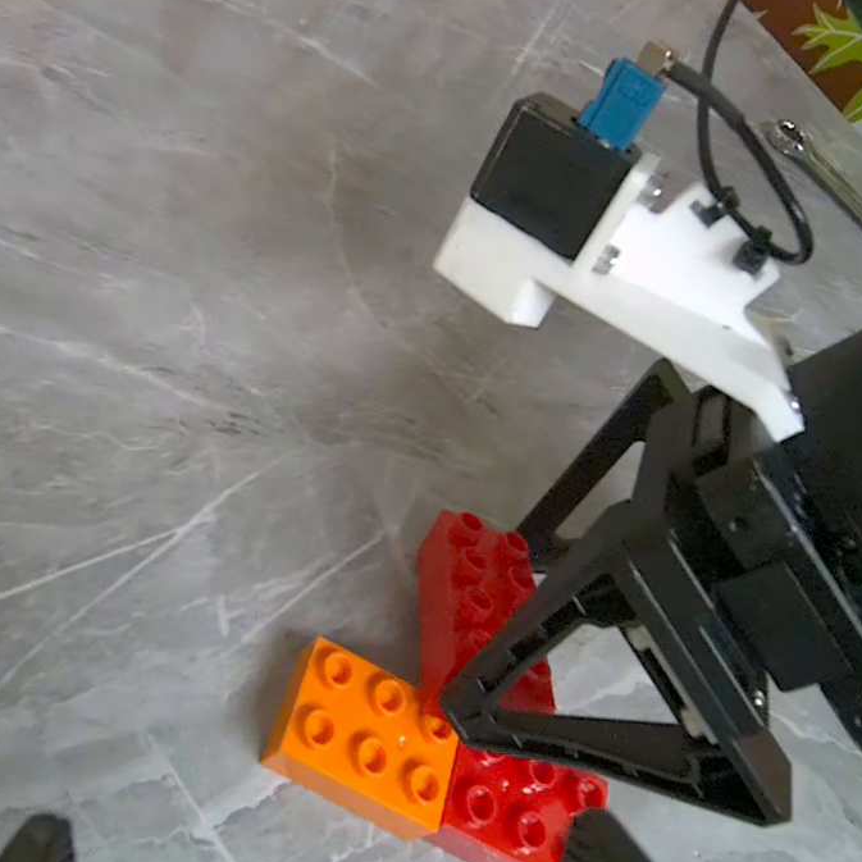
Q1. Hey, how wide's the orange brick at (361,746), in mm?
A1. 48 mm

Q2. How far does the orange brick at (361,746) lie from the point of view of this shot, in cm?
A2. 23.1 cm

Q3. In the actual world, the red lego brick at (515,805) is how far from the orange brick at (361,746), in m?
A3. 0.049 m

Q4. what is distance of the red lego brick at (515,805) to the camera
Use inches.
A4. 9.5 in

